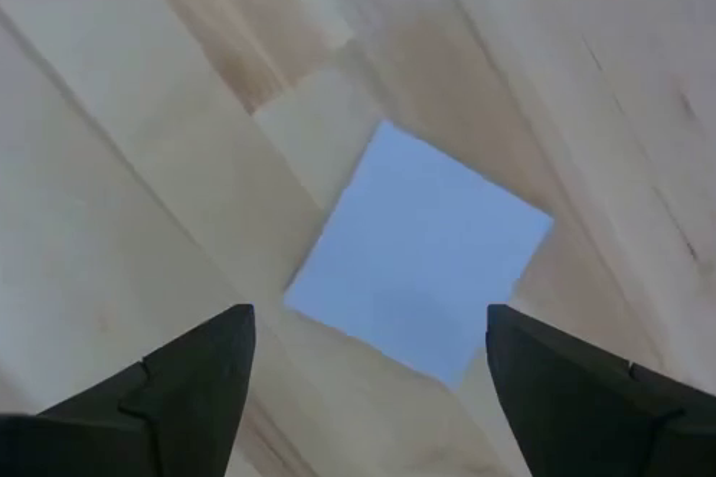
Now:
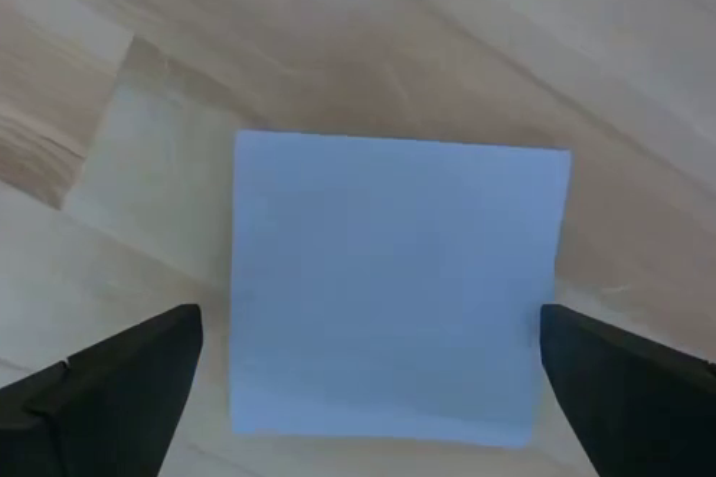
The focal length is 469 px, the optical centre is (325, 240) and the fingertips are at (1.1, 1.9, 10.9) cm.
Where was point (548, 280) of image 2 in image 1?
[507, 288]
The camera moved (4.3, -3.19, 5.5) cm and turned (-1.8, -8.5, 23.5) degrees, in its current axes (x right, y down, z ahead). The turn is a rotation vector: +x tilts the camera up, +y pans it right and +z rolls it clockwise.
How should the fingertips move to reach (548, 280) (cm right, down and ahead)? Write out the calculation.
Match in image 1: (507, 288)
Lens distortion: small
With the camera's turn undone = (507, 288) rotated by (1.8, 8.5, -23.5) degrees = (592, 180)
Disparity in y = 180 - 280 = -100 px
Pixels from centre = 180 - 240 = -60 px
Depth = (focal length · move down - pixels from centre · move ahead) / disparity = (469 · (-3.19) - (-60) · 5.5) / (-100) = (-1496.11 - (-330)) / (-100) = -1166.11 / (-100) = 11.7 cm
Right of the camera = (x - centre x) · depth / focal length = (548 - 325) · 11.7 / 469 = 5.6 cm
Down from the camera = (y - centre y) · depth / focal length = (280 - 240) · 11.7 / 469 = 1.0 cm
From the fingertips = (right, down, depth) - fingertips = (5.6, 1.0, 11.7) - (1.1, 1.9, 10.9) = (4.5, -0.9, 0.8) cm
Would the fingertips close on that exact spot? maybe
